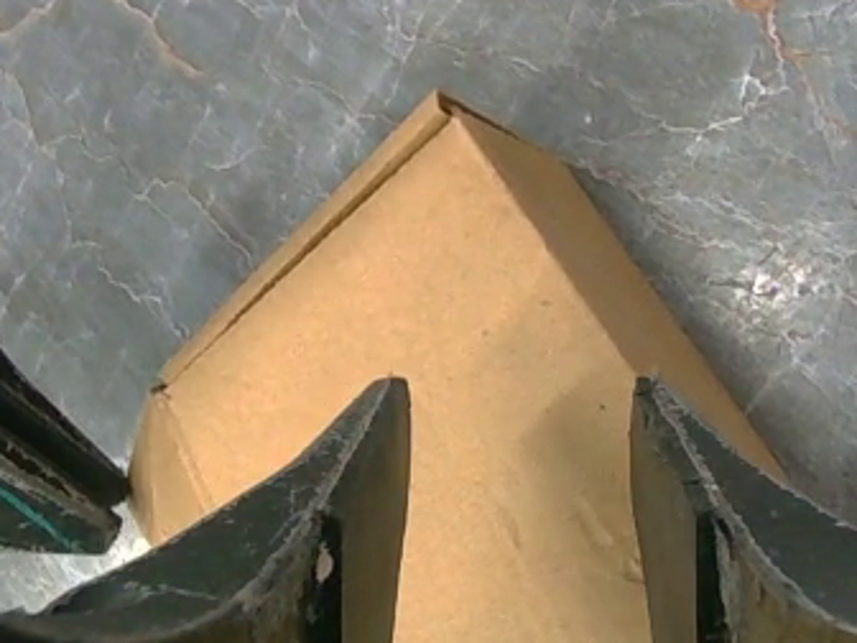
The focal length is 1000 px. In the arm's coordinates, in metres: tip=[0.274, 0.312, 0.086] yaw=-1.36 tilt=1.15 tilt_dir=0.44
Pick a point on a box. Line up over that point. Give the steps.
Box: at (465, 271)
Spot straight below the gripper: (574, 416)
Gap right in the picture ≈ -0.021 m
Gap up in the picture ≈ 0.028 m
Picture right, in the arm's axes = (cos(yaw), sin(yaw)) = (cos(-1.36), sin(-1.36)) = (0.209, -0.978)
Picture up, in the arm's axes = (-sin(yaw), cos(yaw)) = (0.978, 0.209)
Move = gap right × picture right + gap up × picture up = -0.021 × (0.209, -0.978) + 0.028 × (0.978, 0.209) = (0.023, 0.026) m
New position = tip + move = (0.274, 0.312) + (0.023, 0.026) = (0.297, 0.338) m
Length of the move = √(0.023² + 0.026²) = 0.035 m
Lined up already (within 0.02 m)? 0.035 ≥ 0.02, so no
